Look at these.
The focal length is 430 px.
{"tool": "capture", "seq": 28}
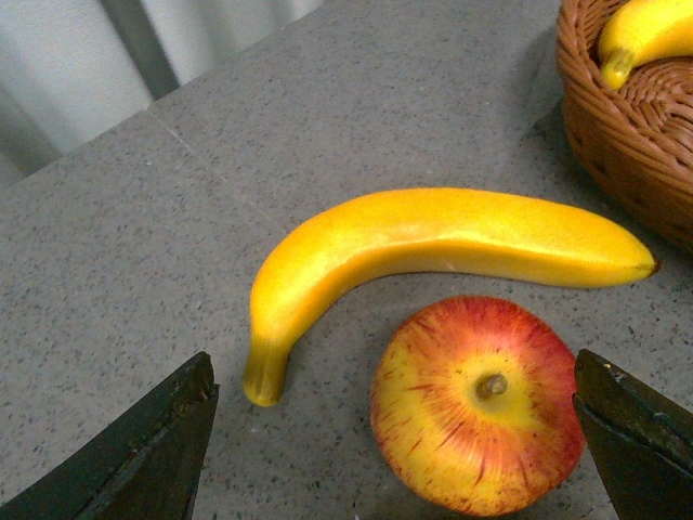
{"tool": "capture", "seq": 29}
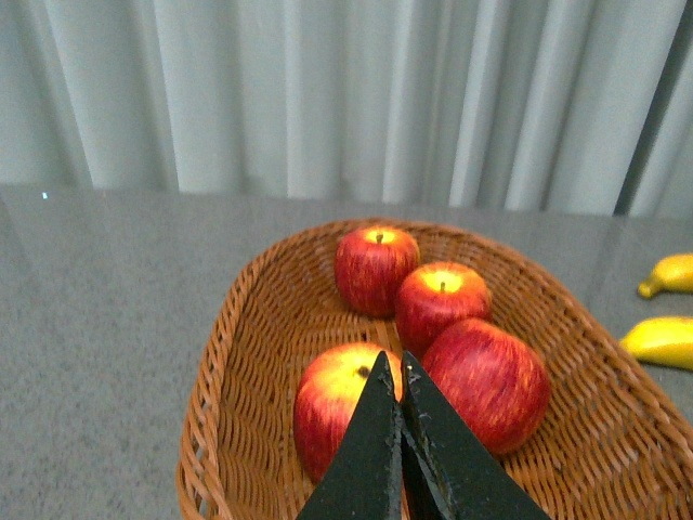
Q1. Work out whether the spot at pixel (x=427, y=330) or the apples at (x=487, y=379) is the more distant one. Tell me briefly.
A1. The spot at pixel (x=427, y=330) is further.

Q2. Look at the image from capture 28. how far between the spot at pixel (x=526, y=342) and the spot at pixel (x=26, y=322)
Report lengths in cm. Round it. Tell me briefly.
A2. 24 cm

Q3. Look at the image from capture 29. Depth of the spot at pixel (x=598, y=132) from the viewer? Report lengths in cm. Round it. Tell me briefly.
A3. That's 60 cm.

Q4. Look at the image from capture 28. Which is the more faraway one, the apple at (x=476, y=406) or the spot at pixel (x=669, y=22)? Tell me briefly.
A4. It would be the spot at pixel (x=669, y=22).

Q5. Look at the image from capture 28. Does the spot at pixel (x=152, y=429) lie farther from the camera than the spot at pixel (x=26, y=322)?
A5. no

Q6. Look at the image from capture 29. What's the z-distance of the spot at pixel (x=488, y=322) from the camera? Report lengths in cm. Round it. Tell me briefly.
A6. Roughly 29 cm from the viewpoint.

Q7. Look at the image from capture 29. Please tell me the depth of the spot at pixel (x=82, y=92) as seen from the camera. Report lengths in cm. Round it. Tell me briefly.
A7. 58 cm or so.

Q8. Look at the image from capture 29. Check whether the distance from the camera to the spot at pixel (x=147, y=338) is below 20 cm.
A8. no

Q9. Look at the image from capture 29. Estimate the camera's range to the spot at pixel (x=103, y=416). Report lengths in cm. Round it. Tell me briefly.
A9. 28 cm.

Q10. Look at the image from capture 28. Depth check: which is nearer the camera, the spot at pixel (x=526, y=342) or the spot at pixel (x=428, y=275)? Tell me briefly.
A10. The spot at pixel (x=526, y=342) is in front.

